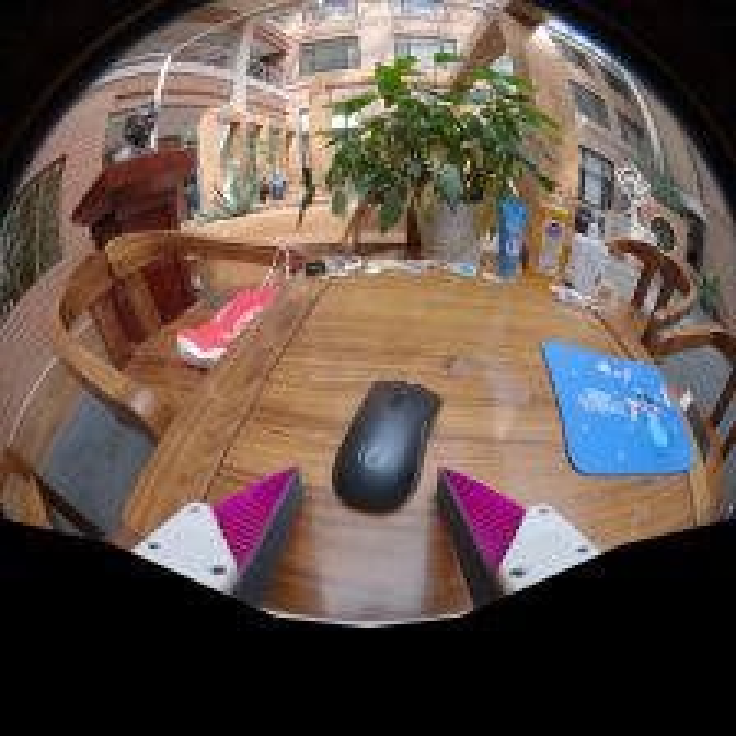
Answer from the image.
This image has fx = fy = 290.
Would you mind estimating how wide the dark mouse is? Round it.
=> approx. 6 cm
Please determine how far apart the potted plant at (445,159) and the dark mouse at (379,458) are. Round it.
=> approx. 95 cm
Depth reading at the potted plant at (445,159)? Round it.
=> approx. 73 cm
